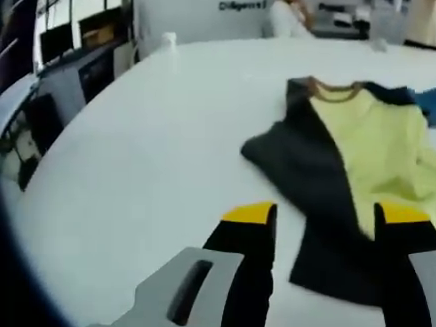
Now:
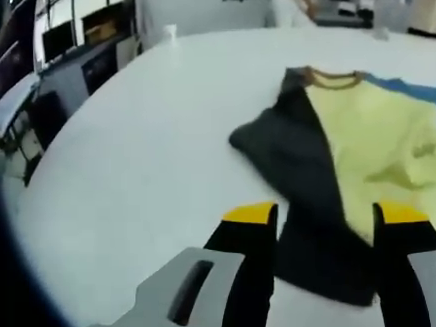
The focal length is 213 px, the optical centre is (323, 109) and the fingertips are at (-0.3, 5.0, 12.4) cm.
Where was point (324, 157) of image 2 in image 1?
[336, 168]
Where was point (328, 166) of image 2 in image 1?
[341, 177]
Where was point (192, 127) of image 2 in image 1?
[199, 138]
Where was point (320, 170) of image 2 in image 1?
[333, 181]
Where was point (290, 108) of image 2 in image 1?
[299, 120]
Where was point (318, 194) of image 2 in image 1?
[333, 205]
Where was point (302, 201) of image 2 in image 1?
[320, 214]
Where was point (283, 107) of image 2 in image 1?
[292, 120]
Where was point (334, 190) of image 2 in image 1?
[348, 200]
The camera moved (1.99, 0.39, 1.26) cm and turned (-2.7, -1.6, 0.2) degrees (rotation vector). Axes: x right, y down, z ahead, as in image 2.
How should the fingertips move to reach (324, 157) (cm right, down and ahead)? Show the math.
Match in image 1: (336, 168)
Lens distortion: small
Corrected for the turn = (336, 168) rotated by (2.7, 1.6, -0.2) degrees = (342, 157)
Disparity in x = 342 − 324 = 18 px
Pixels from centre = 342 − 323 = 19 px
Depth = (focal length × move right − pixels from centre × move ahead) ÷ disparity = (213 × 1.99 − 19 × 1.26) ÷ 18 = (423.87 − 23.94) ÷ 18 = 399.93 ÷ 18 = 22.2 cm
Right of the camera = (x − centre x) × depth ÷ focal length = (324 − 323) × 22.2 ÷ 213 = 0.1 cm
Down from the camera = (y − centre y) × depth ÷ focal length = (157 − 109) × 22.2 ÷ 213 = 5.0 cm
From the fingertips = (right, down, depth) − fingertips = (0.1, 5.0, 22.2) − (-0.3, 5.0, 12.4) = (0.4, 0.0, 9.8) cm
Between the fingers? no
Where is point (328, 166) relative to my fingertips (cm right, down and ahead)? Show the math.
Match in image 1: (341, 177)
Lens distortion: small
Corrected for the turn = (341, 177) rotated by (2.7, 1.6, -0.2) degrees = (347, 166)
Disparity in x = 347 − 328 = 19 px
Pixels from centre = 347 − 323 = 24 px
Depth = (focal length × move right − pixels from centre × move ahead) ÷ disparity = (213 × 1.99 − 24 × 1.26) ÷ 19 = (423.87 − 30.24) ÷ 19 = 393.63 ÷ 19 = 20.7 cm
Right of the camera = (x − centre x) × depth ÷ focal length = (328 − 323) × 20.7 ÷ 213 = 0.5 cm
Down from the camera = (y − centre y) × depth ÷ focal length = (166 − 109) × 20.7 ÷ 213 = 5.5 cm
From the fingertips = (right, down, depth) − fingertips = (0.5, 5.5, 20.7) − (-0.3, 5.0, 12.4) = (0.8, 0.5, 8.3) cm
Between the fingers? no
